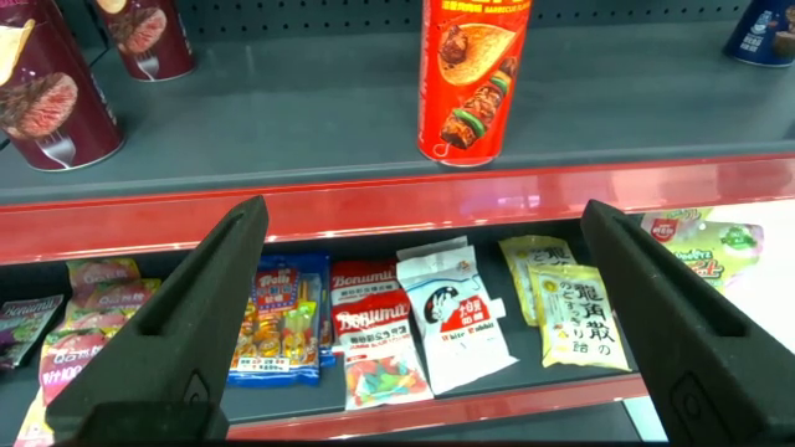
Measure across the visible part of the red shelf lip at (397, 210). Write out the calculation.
True size ≈ 3.9 cm
Edges: (395, 179), (399, 231)
Size in pixels = sqrt((399 - 395)^2 + (231 - 179)^2) = 52 px
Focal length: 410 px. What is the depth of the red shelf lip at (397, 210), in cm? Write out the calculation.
Depth = focal length * true size / size in pixels = 410 * 3.9 / 52 = 30.8 cm
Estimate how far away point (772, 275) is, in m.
0.596
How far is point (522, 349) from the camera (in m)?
0.649
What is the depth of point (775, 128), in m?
0.342
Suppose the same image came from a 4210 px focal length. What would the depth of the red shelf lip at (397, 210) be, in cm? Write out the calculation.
Depth = focal length * true size / size in pixels = 4210 * 3.9 / 52 = 315.8 cm
